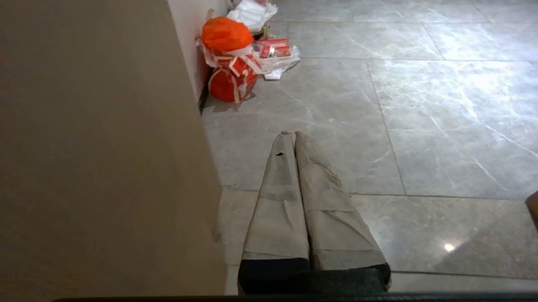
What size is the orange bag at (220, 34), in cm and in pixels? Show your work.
Physical span ≈ 17.6 cm
Edge pixels: (202, 40), (247, 27)
Span in pixels = √((247 − 202)² + (40 − 27)²) = 47 px
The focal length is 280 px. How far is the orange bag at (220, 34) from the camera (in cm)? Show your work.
Depth = focal length × physical span / span in pixels = 280 × 17.6 / 47 = 104.9 cm
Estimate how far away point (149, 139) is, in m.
0.332
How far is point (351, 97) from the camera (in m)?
1.203
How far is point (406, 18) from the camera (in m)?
1.673
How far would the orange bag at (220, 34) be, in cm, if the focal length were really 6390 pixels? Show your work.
Depth = focal length × physical span / span in pixels = 6390 × 17.6 / 47 = 2392.9 cm
